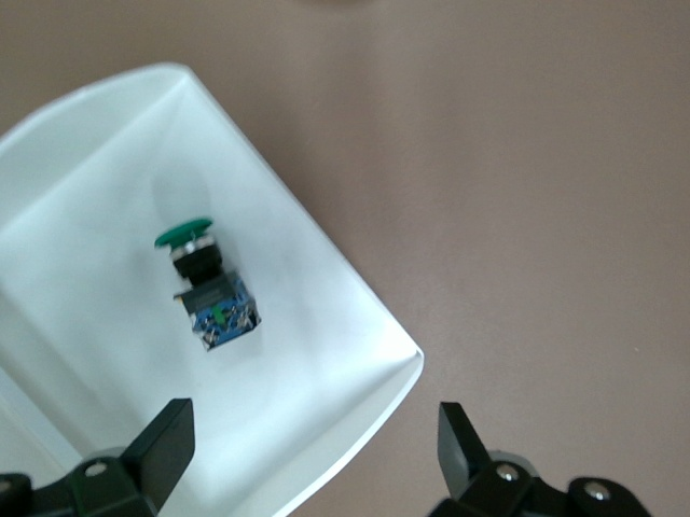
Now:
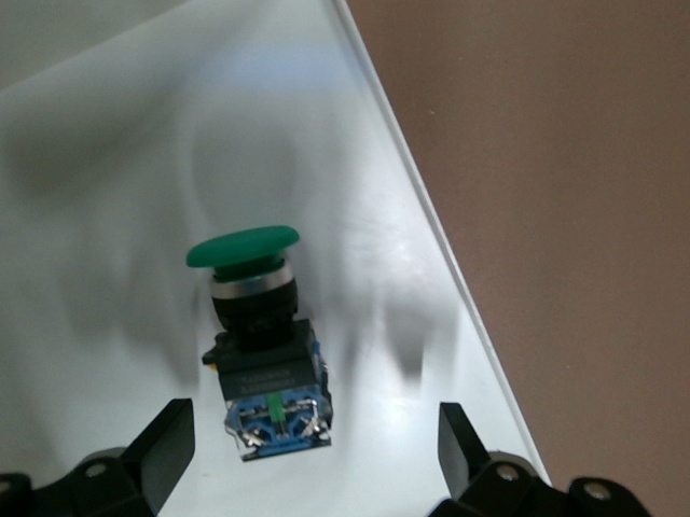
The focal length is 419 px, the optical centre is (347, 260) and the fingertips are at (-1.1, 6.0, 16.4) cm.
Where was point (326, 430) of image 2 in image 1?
[249, 323]
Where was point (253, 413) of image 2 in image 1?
[207, 321]
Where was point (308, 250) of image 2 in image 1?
[227, 232]
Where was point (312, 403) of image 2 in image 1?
[237, 309]
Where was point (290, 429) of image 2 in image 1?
[229, 325]
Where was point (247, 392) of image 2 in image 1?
[199, 308]
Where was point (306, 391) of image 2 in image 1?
[232, 300]
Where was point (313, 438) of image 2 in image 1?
[243, 329]
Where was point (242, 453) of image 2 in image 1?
[206, 348]
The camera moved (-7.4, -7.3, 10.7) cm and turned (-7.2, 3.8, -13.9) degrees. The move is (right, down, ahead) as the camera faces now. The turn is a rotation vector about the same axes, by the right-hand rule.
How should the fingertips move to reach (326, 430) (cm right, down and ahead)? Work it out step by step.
In image 1: (249, 323)
Lens distortion: small
Corrected for the turn = (249, 323) rotated by (7.2, -3.8, 13.9) degrees = (214, 242)
Shift in y = 242 - 430 = -188 px
Pixels from centre = 242 - 260 = -18 px
Depth = (focal length * move down - pixels from centre * move ahead) / shift = (419 * (-7.3) - (-18) * 10.7) / (-188) = (-3058.7 - (-192.6)) / (-188) = -2866.1 / (-188) = 15.2 cm
Right of the camera = (x - centre x) * depth / focal length = (326 - 347) * 15.2 / 419 = -0.8 cm
Down from the camera = (y - centre y) * depth / focal length = (430 - 260) * 15.2 / 419 = 6.2 cm
Offset = (right, down, depth) - fingertips = (-0.8, 6.2, 15.2) - (-1.1, 6.0, 16.4) = (0.3, 0.2, -1.2) cm
Between the fingers? yes
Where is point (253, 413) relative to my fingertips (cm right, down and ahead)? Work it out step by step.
In image 1: (207, 321)
Lens distortion: small
Corrected for the turn = (207, 321) rotated by (7.2, -3.8, 13.9) degrees = (172, 230)
Shift in y = 230 - 413 = -183 px
Pixels from centre = 230 - 260 = -30 px
Depth = (focal length * move down - pixels from centre * move ahead) / shift = (419 * (-7.3) - (-30) * 10.7) / (-183) = (-3058.7 - (-321)) / (-183) = -2737.7 / (-183) = 15.0 cm
Right of the camera = (x - centre x) * depth / focal length = (253 - 347) * 15.0 / 419 = -3.4 cm
Down from the camera = (y - centre y) * depth / focal length = (413 - 260) * 15.0 / 419 = 5.5 cm
Offset = (right, down, depth) - fingertips = (-3.4, 5.5, 15.0) - (-1.1, 6.0, 16.4) = (-2.3, -0.5, -1.4) cm
Between the fingers? maybe
